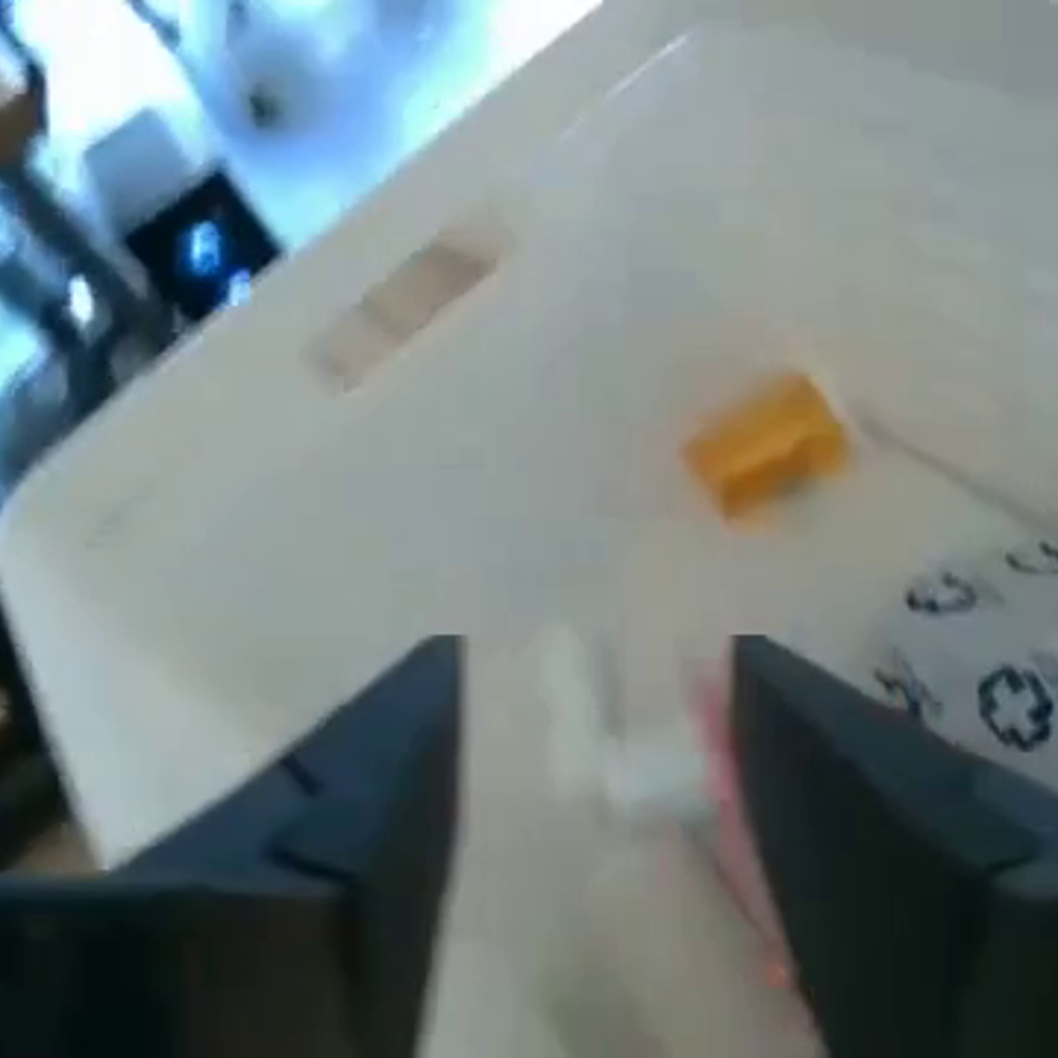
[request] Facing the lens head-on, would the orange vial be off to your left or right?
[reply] Left.
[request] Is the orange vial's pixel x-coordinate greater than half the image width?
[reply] Yes.
